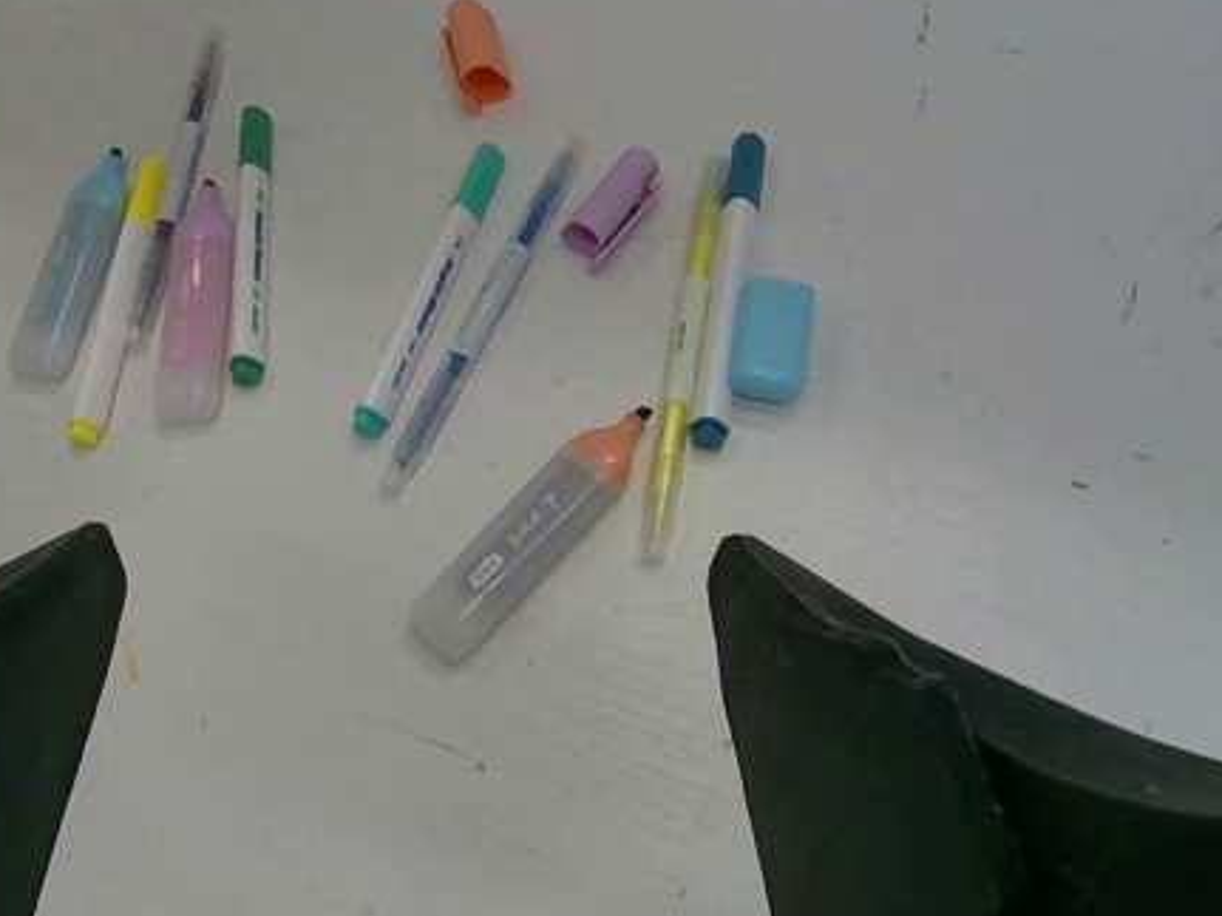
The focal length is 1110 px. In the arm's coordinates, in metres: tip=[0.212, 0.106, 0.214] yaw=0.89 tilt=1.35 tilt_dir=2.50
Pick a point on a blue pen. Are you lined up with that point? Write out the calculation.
Blue pen: at (500, 287)
Going straight down, the gripper lands at: (562, 792)
Error right in the image ≈ -0.015 m
Error up in the image ≈ 0.172 m
Image right, in the arm's axes = (cos(yaw), sin(yaw)) = (cos(0.89), sin(0.89)) = (0.629, 0.777)
Image up, in the arm's axes = (-sin(yaw), cos(yaw)) = (-0.777, 0.629)
Move = error right × image right + error up × image up = -0.015 × (0.629, 0.777) + 0.172 × (-0.777, 0.629) = (-0.143, 0.097) m
Goal = tip + move = (0.212, 0.106) + (-0.143, 0.097) = (0.069, 0.203) m
Distance to move = √((-0.143)² + 0.097²) = 0.173 m
Lined up (within 0.02 m)? 0.173 ≥ 0.02, so no
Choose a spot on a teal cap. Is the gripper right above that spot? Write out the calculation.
Teal cap: at (480, 182)
Going straight down, the gripper lands at: (562, 792)
Error right in the image ≈ -0.021 m
Error up in the image ≈ 0.218 m
Image right, in the arm's axes = (cos(yaw), sin(yaw)) = (cos(0.89), sin(0.89)) = (0.629, 0.777)
Image up, in the arm's axes = (-sin(yaw), cos(yaw)) = (-0.777, 0.629)
Move = error right × image right + error up × image up = -0.021 × (0.629, 0.777) + 0.218 × (-0.777, 0.629) = (-0.183, 0.121) m
Goal = tip + move = (0.212, 0.106) + (-0.183, 0.121) = (0.029, 0.227) m
Distance to move = √((-0.183)² + 0.121²) = 0.219 m
Lined up (within 0.02 m)? 0.219 ≥ 0.02, so no
